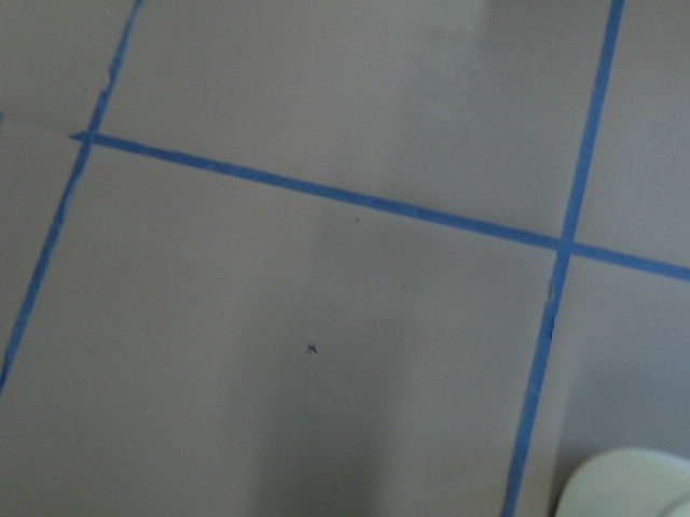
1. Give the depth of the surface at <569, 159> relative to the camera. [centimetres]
around 39.2 centimetres
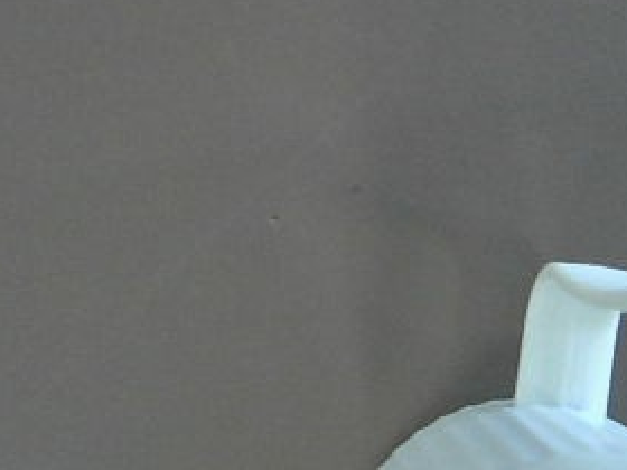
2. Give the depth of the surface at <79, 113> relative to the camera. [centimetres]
around 21.7 centimetres
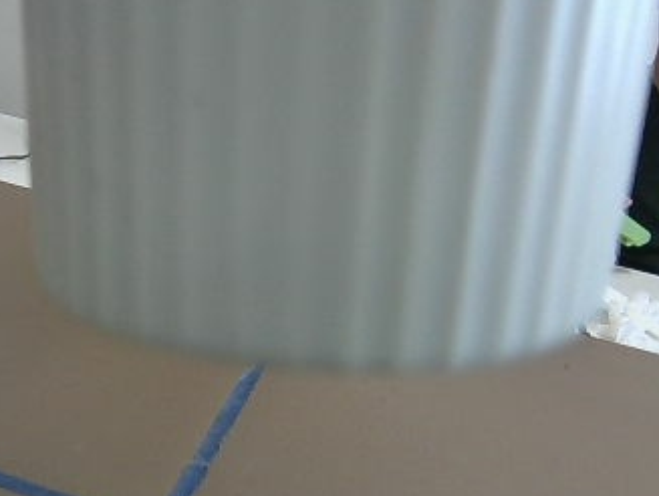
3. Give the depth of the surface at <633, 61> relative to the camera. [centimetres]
around 14.9 centimetres
